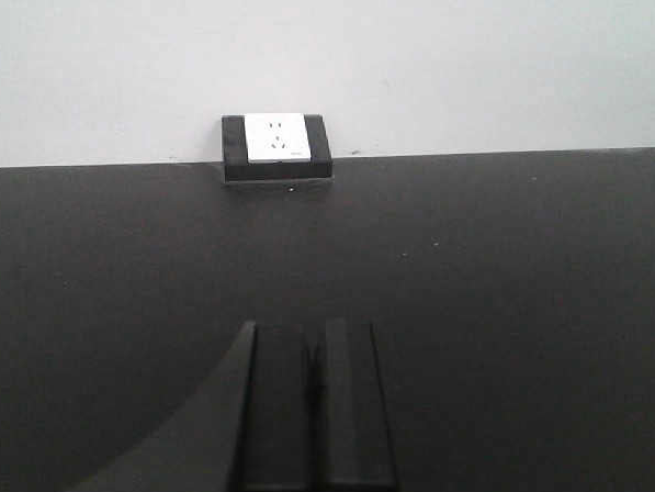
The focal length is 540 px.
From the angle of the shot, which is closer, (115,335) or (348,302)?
(115,335)

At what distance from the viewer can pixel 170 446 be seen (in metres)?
0.079

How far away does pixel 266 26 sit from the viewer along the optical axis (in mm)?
735

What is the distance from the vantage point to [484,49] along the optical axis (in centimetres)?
80.8

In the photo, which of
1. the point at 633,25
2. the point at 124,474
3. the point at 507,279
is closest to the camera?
the point at 124,474

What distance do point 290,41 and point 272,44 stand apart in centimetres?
2.5

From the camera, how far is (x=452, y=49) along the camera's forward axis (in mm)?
799

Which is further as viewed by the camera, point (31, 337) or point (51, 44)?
point (51, 44)

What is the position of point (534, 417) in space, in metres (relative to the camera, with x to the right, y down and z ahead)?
(0.135, 0.112, 0.364)

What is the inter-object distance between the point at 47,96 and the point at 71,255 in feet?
1.011

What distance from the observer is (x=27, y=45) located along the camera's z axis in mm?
688

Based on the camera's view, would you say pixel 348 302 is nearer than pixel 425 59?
Yes

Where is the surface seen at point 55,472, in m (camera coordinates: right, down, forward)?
(-0.154, 0.128, 0.310)

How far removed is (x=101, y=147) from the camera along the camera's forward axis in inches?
30.22

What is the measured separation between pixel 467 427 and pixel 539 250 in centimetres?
28.3

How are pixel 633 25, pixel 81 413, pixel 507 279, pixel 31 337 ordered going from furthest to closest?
pixel 633 25 → pixel 507 279 → pixel 31 337 → pixel 81 413

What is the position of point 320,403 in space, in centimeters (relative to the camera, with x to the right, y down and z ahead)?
(-0.1, 2.7, 9.4)

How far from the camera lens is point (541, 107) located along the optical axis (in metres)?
0.870

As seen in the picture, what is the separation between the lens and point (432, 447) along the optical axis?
13.28 inches

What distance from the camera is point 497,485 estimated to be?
0.316m

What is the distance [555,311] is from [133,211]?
0.465 m

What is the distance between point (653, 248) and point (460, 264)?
0.220 meters

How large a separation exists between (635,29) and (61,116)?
862 mm
